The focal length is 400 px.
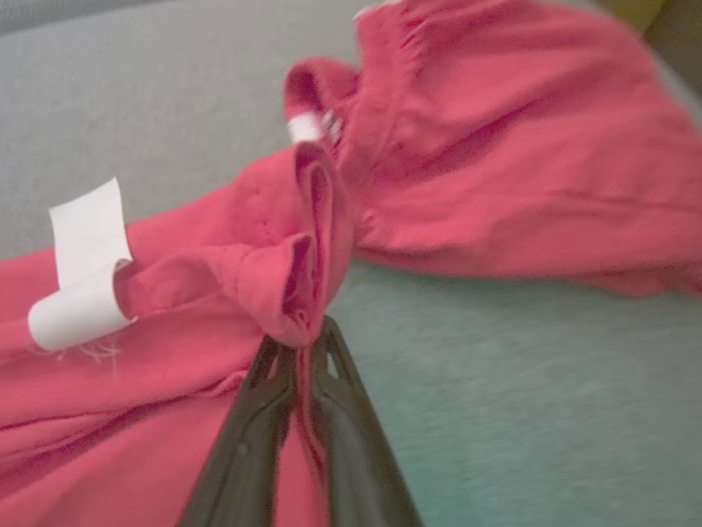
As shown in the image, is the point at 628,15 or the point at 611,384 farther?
the point at 628,15

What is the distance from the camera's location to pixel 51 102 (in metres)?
0.211

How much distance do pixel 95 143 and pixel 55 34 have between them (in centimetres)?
14.1

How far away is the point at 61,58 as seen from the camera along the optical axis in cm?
23.9

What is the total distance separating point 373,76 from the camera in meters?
0.168

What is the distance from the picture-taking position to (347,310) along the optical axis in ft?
0.522

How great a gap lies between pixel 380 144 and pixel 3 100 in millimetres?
229

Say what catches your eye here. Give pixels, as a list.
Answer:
- white label (83,273)
- red garment (297,281)

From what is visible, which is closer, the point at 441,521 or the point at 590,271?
the point at 441,521

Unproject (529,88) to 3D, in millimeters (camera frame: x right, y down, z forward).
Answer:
(71, -70, 174)

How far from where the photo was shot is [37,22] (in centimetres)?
38.1

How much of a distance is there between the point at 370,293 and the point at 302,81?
11.4 centimetres

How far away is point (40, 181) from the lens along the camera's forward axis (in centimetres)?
17.8

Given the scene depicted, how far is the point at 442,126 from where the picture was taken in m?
0.159

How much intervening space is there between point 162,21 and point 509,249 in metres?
0.275

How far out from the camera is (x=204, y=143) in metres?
0.199

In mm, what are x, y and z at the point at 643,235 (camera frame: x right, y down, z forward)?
(104, -10, 155)

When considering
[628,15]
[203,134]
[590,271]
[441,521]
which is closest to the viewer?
[441,521]
